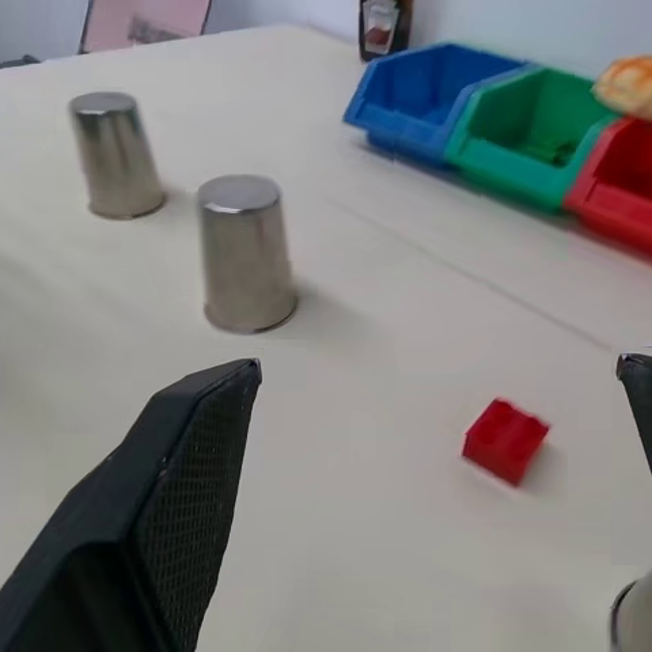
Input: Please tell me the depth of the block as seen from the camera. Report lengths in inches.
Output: 9.9 inches.
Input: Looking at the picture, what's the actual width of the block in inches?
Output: 1.2 inches.
